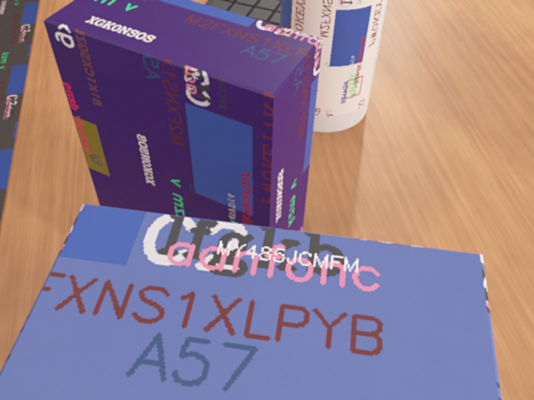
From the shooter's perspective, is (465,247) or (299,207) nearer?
(299,207)

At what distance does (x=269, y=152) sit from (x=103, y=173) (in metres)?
0.099

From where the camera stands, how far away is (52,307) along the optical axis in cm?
11.1

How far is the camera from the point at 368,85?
396 millimetres

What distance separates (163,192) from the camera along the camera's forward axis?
245 millimetres

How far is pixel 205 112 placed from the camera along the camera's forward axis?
19.8cm

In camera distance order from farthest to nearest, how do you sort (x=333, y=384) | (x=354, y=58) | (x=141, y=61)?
(x=354, y=58) > (x=141, y=61) > (x=333, y=384)

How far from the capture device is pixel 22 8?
1.901 meters

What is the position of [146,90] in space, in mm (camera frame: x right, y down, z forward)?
(-44, -40, 205)

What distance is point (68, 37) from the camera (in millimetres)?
205

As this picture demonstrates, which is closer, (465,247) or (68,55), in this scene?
(68,55)

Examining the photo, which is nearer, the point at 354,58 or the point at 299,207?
the point at 299,207

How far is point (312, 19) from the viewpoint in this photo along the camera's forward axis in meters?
0.346

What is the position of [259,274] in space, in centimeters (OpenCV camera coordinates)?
(-0.1, 1.6, 11.7)

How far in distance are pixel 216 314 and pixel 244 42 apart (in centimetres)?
11.7

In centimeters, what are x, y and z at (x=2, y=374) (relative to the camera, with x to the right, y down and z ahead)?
(-4.8, 3.2, 10.2)

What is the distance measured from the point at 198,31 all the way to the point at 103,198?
0.109 meters

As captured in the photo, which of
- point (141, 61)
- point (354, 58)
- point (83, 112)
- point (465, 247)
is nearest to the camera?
point (141, 61)

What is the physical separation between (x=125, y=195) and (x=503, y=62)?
1.160 ft

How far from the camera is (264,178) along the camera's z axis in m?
0.207

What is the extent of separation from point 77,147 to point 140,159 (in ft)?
0.576

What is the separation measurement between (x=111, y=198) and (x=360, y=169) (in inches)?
7.04

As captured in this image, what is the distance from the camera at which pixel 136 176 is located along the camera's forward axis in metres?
0.247
